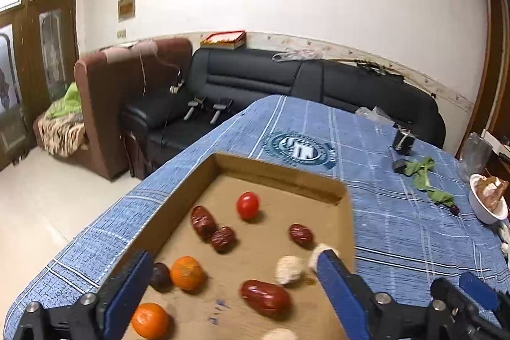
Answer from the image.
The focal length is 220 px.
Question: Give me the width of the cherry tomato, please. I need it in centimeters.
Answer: 2.8cm

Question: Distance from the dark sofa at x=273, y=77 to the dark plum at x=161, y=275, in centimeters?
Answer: 135.5cm

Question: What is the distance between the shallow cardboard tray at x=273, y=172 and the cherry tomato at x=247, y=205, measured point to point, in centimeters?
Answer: 7.7cm

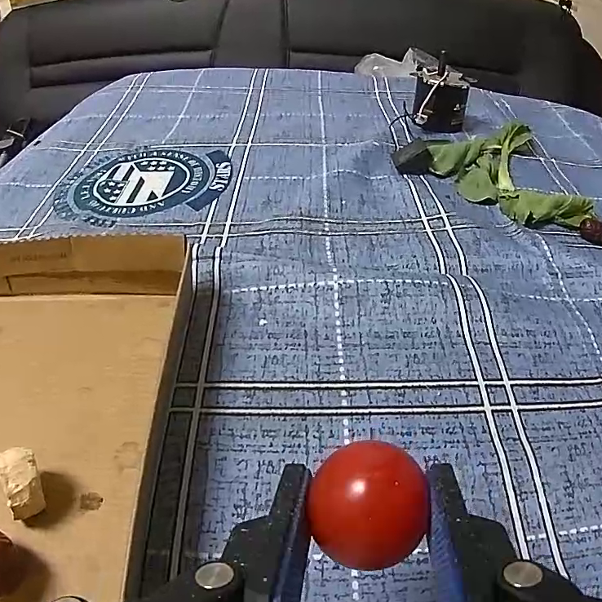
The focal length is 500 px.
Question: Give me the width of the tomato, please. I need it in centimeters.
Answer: 2.7cm

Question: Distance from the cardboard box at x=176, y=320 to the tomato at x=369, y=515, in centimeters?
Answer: 15.5cm

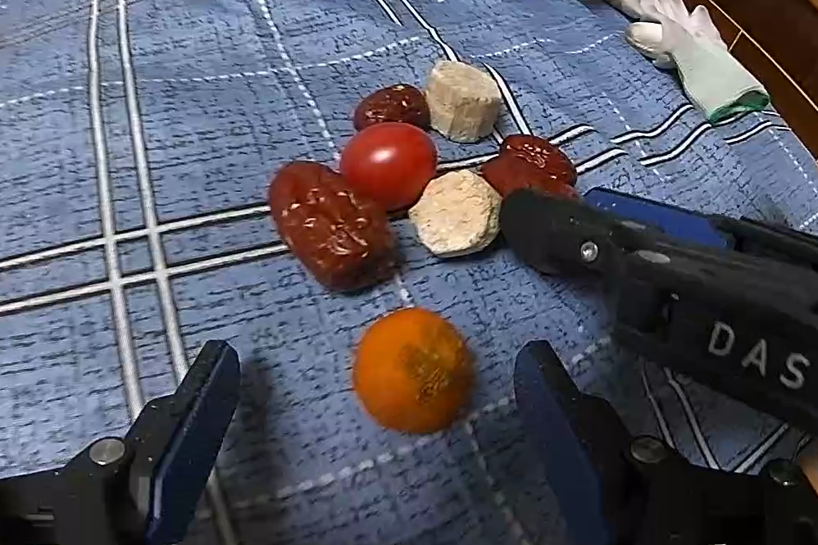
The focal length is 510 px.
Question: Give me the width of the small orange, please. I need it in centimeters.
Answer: 3.0cm

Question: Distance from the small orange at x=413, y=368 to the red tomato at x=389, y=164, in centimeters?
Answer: 6.6cm

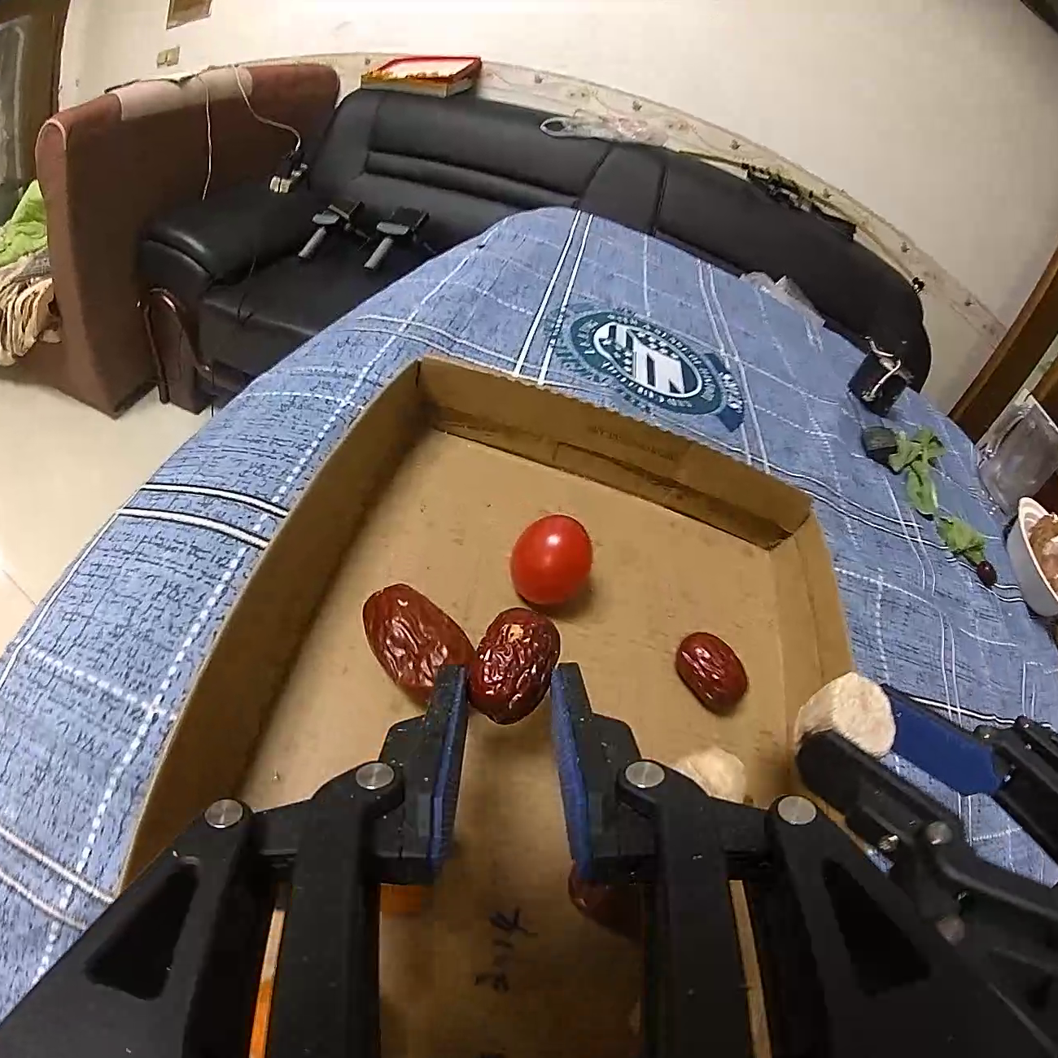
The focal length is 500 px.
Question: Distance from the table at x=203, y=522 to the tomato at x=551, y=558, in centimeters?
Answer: 12.9cm

